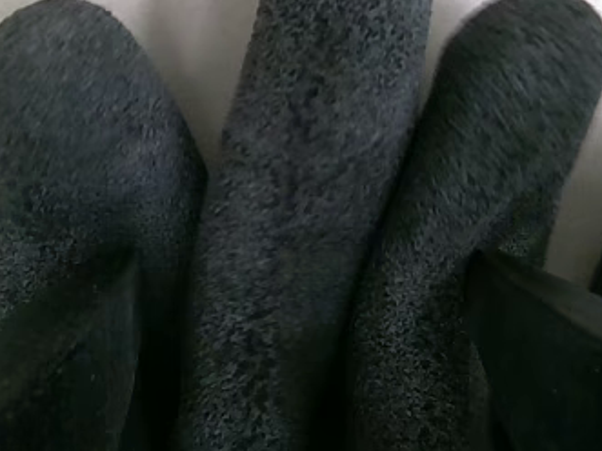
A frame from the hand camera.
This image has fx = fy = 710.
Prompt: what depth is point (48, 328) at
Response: ~7 centimeters

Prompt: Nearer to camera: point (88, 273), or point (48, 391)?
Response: Point (48, 391)

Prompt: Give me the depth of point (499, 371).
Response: ~10 centimeters

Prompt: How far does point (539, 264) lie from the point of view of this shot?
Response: ~11 centimeters

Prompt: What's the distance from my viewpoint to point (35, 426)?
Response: ~6 centimeters

